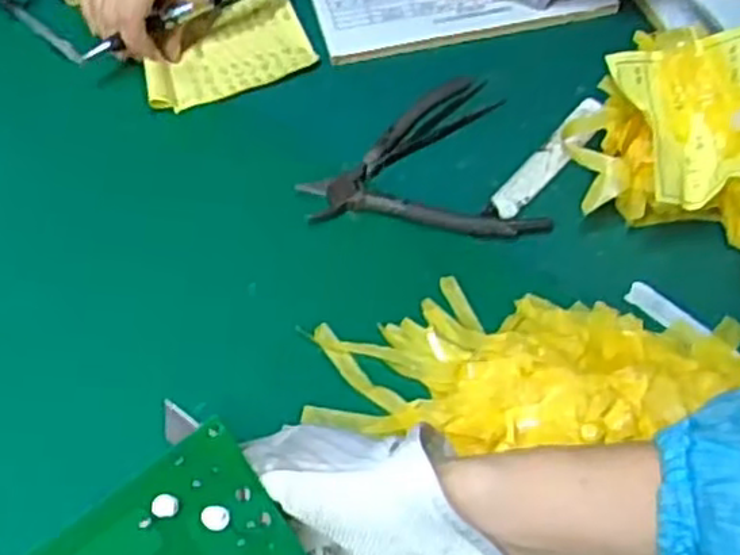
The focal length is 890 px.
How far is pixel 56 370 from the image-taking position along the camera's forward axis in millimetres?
493

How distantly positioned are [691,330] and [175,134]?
0.342m

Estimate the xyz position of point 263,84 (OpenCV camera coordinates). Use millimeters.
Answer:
(-73, -132, 612)

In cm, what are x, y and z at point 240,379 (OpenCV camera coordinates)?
(-7.1, 5.6, 48.6)

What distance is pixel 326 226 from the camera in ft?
1.765

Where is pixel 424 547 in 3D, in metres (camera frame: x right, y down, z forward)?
(0.022, 0.110, 0.362)

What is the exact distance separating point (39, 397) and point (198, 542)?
17.6 centimetres

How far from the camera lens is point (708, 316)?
0.508 m

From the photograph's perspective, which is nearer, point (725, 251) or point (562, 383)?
point (562, 383)

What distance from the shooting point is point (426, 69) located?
61.3cm

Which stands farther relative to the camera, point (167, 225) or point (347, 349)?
point (167, 225)

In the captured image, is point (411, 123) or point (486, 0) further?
point (486, 0)

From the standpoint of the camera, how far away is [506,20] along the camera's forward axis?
25.20 inches

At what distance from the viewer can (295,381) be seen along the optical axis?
48.5 centimetres

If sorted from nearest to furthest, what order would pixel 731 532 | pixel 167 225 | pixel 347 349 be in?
1. pixel 731 532
2. pixel 347 349
3. pixel 167 225

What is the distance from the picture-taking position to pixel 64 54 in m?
0.622

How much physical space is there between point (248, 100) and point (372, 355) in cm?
21.4

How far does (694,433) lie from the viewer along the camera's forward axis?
34.9cm

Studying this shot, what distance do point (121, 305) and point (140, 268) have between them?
2.6 centimetres

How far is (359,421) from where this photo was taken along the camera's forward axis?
18.41 inches

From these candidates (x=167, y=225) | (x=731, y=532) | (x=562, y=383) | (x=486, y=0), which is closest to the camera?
(x=731, y=532)

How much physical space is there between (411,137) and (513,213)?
8.5 cm
